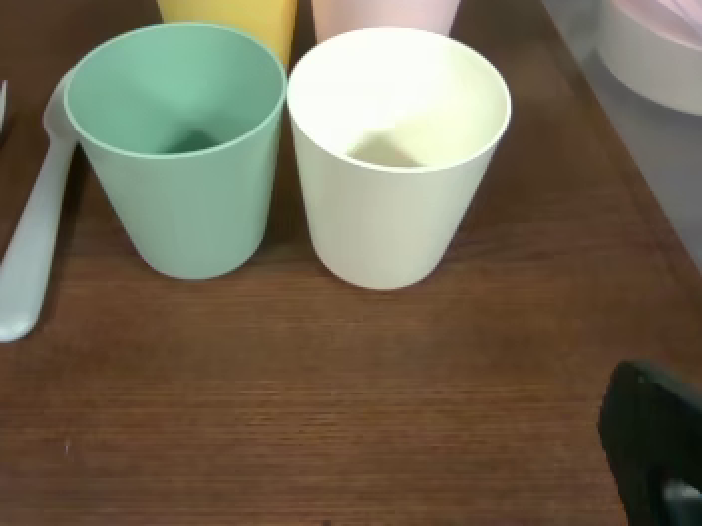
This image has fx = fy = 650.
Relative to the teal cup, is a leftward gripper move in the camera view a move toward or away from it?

toward

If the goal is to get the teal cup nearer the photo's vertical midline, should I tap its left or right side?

left

